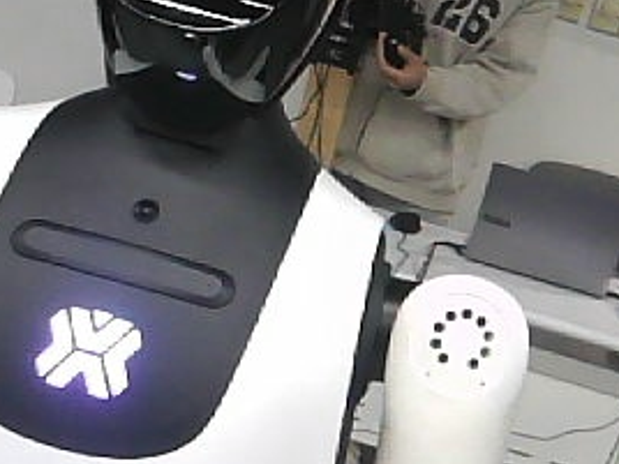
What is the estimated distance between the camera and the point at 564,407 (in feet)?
7.442

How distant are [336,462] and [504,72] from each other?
1.984 metres

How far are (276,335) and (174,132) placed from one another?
0.147 metres

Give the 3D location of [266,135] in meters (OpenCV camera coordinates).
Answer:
(-0.028, -0.063, 0.762)

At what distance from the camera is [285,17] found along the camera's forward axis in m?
0.680

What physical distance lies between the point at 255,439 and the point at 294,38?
9.52 inches

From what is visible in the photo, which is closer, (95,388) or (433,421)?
(95,388)

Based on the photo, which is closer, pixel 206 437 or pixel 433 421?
pixel 206 437

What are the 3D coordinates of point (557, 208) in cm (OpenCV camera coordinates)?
(51.4, -4.9, 233.9)

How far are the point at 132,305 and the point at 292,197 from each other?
0.124 meters

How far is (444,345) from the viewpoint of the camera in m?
0.731

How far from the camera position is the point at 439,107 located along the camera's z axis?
8.258 feet

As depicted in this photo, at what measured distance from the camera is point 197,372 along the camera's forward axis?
678mm

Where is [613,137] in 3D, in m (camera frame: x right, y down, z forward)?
(0.903, -0.286, 3.345)

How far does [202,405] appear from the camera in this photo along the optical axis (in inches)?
26.61

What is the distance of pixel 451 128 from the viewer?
2605 millimetres

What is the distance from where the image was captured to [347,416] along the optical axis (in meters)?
0.727

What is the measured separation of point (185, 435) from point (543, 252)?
1.773 metres

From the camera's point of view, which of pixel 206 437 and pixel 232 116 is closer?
pixel 206 437

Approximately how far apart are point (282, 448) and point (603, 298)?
5.873ft

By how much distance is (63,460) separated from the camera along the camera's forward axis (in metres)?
0.679
